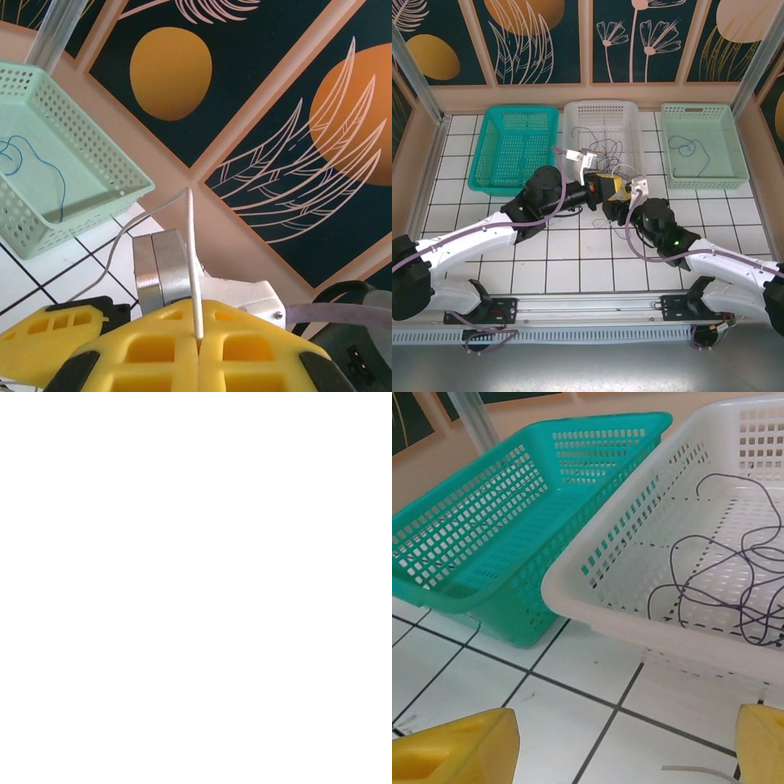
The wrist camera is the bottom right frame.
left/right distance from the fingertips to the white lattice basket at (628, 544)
0.6 cm right
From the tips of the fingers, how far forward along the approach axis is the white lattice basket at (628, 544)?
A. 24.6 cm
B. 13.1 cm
A.
